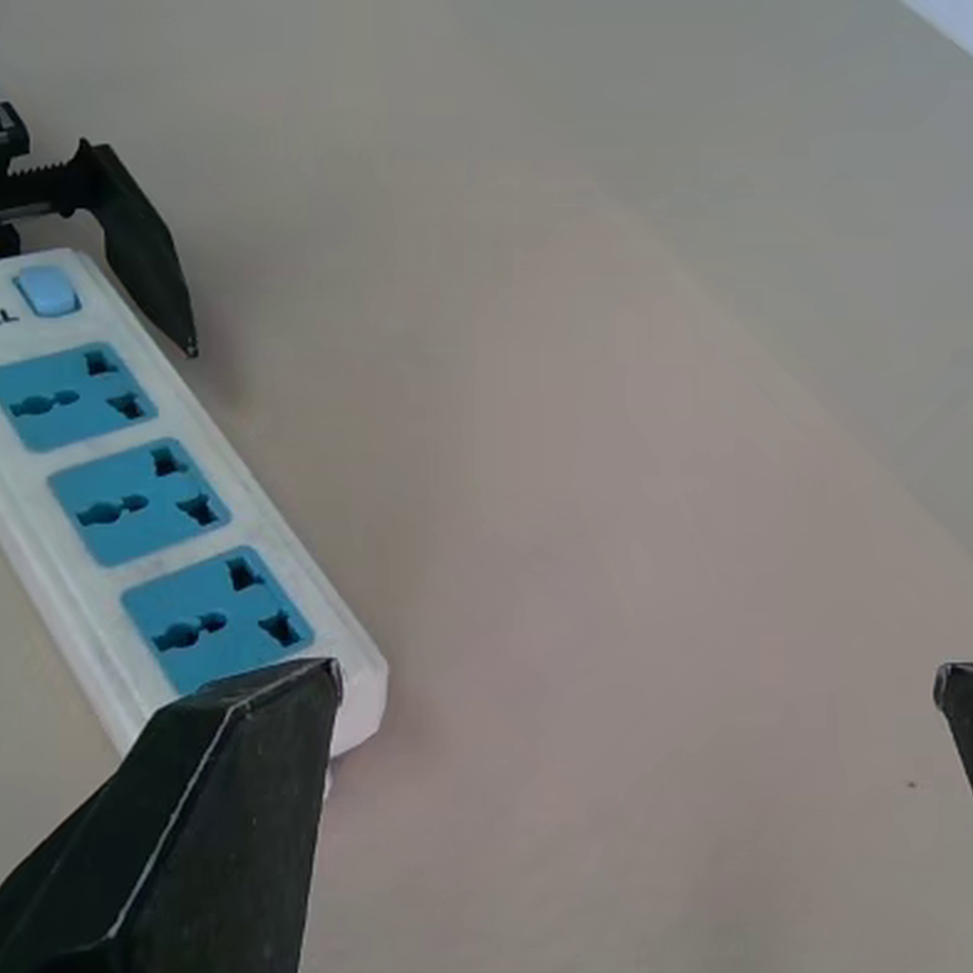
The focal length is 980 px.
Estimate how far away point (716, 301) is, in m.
0.394
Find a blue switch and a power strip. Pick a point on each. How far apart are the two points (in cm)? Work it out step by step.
Blue switch: at (43, 284), depth ~ 27.1 cm
Power strip: at (170, 582), depth ~ 22.6 cm
Difference across the image ~ 10.0 cm
Depth difference = 27.1 - 22.6 = 4.5 cm
Total distance = sqrt(difference across the image**2 + depth difference**2) = sqrt(10.0**2 + 4.5**2) = 11.0 cm
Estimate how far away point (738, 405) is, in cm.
36.3
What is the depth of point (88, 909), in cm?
5.9
